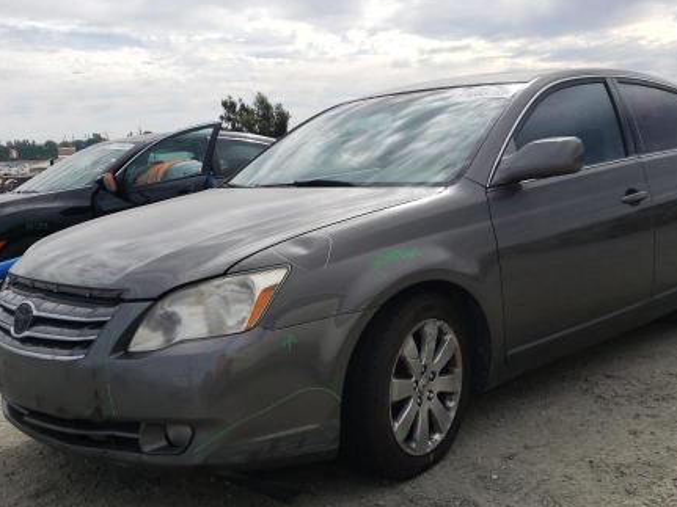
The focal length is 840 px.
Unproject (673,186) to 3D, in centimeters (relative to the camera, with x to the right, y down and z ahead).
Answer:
(186, -38, 455)

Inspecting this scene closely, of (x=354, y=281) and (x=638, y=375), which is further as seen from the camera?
(x=638, y=375)

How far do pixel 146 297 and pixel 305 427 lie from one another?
707 millimetres

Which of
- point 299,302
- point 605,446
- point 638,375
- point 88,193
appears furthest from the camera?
point 88,193

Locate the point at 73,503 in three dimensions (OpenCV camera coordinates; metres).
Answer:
(-1.04, 0.98, 3.31)

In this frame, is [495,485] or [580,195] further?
[580,195]

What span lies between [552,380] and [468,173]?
4.72ft

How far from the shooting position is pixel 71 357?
2.93 metres

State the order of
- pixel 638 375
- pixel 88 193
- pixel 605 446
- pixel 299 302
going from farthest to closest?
pixel 88 193 → pixel 638 375 → pixel 605 446 → pixel 299 302

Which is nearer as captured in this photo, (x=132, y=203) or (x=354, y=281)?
(x=354, y=281)

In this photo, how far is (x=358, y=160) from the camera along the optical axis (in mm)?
4008

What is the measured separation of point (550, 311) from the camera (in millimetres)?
3796

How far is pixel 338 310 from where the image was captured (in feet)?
9.71

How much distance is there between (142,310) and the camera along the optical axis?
287cm

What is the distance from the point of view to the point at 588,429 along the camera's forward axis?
3685mm

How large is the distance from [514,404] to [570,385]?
0.41m

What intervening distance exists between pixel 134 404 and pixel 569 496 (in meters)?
1.60

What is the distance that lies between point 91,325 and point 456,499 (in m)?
1.46

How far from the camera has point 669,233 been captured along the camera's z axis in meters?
4.48

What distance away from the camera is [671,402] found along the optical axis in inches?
155

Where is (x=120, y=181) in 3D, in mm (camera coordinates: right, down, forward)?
(-1850, -610, 7308)

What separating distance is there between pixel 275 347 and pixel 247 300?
19 cm

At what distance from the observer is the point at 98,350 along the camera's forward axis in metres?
2.86
